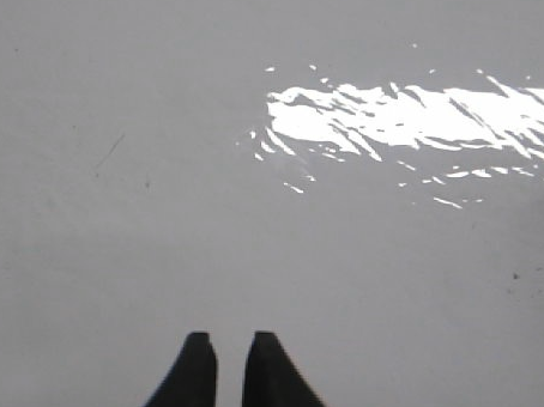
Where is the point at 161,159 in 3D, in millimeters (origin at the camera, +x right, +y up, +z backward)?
(-44, 17, -230)

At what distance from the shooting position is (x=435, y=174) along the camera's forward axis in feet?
0.78

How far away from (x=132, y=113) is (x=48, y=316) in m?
0.09

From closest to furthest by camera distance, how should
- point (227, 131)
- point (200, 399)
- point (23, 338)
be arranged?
point (200, 399) < point (23, 338) < point (227, 131)

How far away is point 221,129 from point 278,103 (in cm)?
2.6

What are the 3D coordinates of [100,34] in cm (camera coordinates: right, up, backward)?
(-7.1, 7.0, -24.2)

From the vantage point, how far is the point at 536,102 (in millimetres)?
248

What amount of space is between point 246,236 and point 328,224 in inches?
1.26

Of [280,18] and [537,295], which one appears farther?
[280,18]

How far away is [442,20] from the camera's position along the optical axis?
0.839ft

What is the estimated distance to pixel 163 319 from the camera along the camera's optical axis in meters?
0.21

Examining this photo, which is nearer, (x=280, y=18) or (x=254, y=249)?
(x=254, y=249)

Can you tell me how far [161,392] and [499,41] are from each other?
218 millimetres

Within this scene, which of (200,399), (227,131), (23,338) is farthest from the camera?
(227,131)

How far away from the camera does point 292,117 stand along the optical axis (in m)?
0.24

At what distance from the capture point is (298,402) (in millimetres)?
94

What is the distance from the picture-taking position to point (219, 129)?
0.23m

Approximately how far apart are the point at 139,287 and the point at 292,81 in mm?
103

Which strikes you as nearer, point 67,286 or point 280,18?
point 67,286

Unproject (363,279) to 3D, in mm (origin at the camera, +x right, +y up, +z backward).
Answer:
(34, -28, -223)

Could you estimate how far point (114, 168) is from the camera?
8.94 inches

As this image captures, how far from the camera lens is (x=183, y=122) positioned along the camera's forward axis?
0.23m

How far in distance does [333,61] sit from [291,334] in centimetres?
11.2
